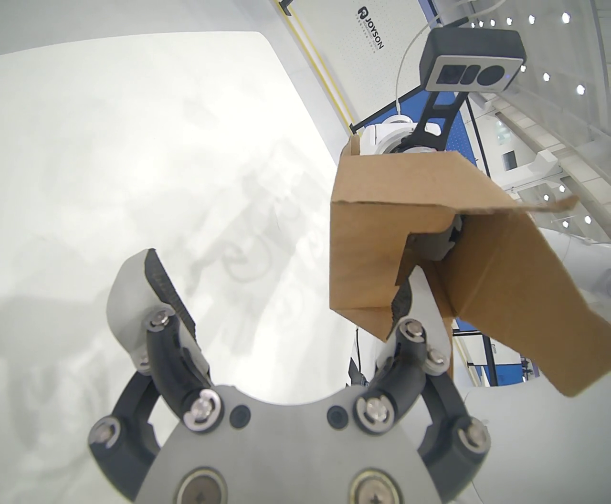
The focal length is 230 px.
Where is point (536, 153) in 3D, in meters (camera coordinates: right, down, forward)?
(4.852, -2.043, 4.128)

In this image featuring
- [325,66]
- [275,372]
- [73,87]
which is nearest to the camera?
[73,87]

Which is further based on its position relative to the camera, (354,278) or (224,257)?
(224,257)

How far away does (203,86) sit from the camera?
31.0 centimetres

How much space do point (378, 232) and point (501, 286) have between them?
0.062 meters

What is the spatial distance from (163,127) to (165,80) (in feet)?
0.230

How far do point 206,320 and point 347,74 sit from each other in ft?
10.081

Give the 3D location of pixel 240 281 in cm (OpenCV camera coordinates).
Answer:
(-6.4, 3.2, 28.8)

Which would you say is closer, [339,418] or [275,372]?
[339,418]

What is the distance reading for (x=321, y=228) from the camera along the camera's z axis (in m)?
0.485

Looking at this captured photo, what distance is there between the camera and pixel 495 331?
0.108 meters

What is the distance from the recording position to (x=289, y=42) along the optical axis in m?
2.101

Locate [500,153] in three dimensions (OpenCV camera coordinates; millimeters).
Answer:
(4284, -2098, 4397)

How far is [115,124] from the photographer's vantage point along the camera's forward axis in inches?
8.32

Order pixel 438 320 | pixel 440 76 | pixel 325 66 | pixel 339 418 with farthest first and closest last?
pixel 325 66 → pixel 440 76 → pixel 438 320 → pixel 339 418

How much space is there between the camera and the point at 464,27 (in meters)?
0.144

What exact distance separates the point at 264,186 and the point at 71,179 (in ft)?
0.791

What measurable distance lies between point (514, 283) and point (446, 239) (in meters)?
0.051

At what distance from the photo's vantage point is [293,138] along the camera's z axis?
0.473 meters

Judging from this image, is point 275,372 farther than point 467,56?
Yes

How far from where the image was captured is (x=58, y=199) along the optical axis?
16.7 cm

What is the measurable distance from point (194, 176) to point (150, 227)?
0.088m

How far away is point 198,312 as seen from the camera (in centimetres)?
23.6
